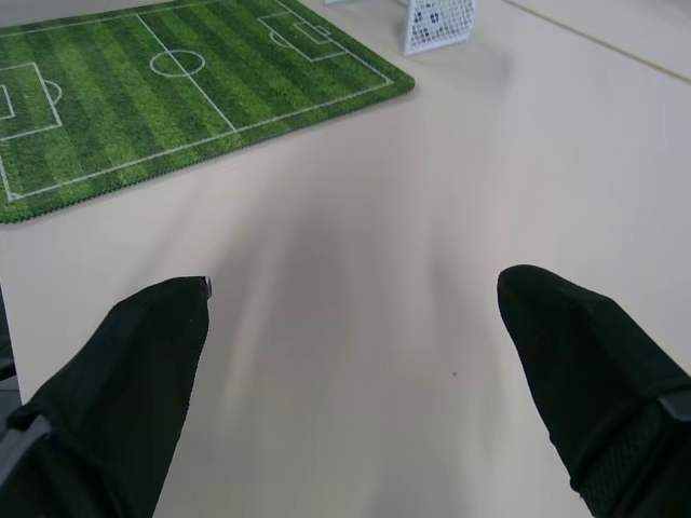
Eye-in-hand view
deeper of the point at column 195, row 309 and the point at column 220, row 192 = The point at column 220, row 192.
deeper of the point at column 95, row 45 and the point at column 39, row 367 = The point at column 95, row 45.
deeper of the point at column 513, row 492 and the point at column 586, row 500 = The point at column 513, row 492.
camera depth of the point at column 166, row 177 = 0.208 meters.
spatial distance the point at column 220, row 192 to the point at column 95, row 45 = 0.178 meters.
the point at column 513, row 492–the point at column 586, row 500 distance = 0.058 meters.
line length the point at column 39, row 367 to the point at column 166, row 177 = 0.101 meters.
